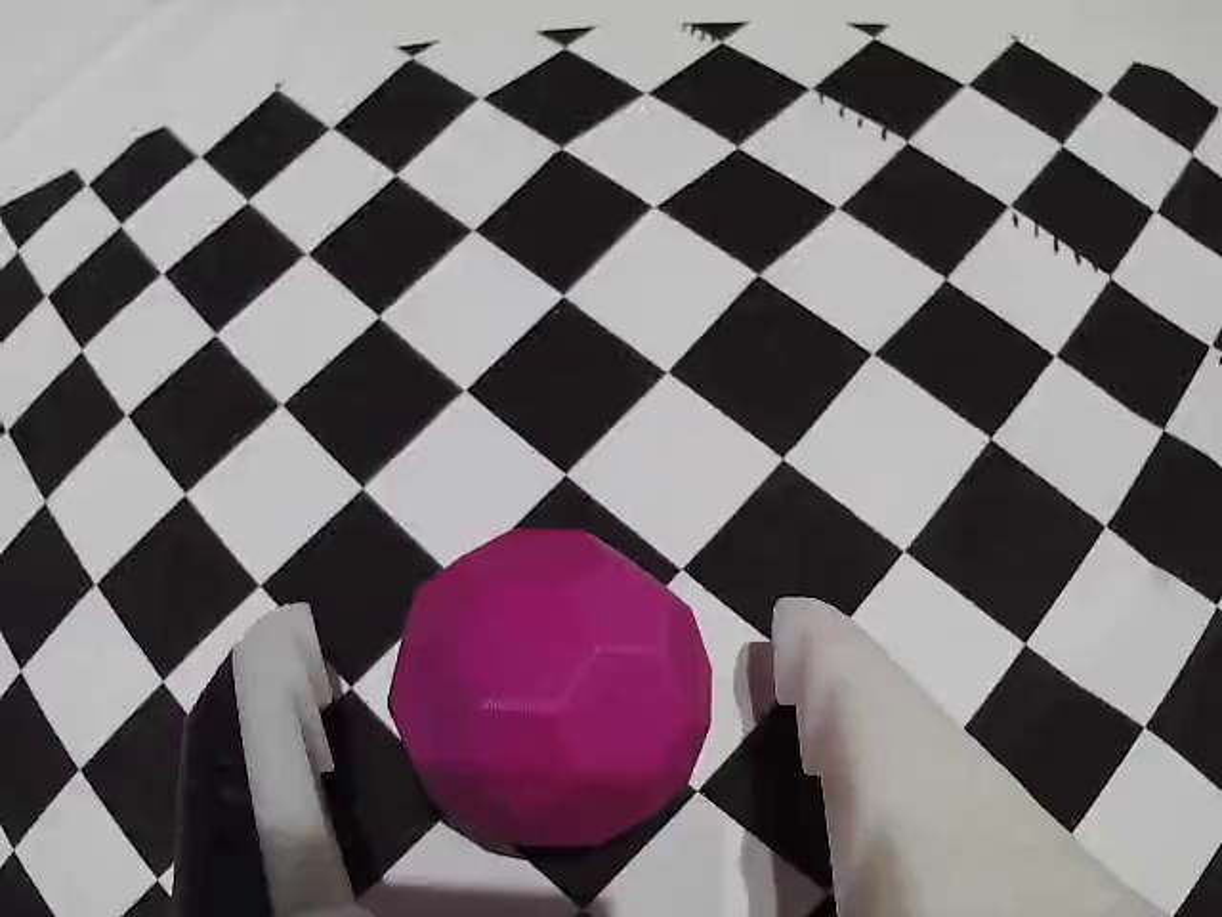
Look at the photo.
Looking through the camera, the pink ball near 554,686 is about 9 centimetres away.
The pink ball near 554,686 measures 3 centimetres across.
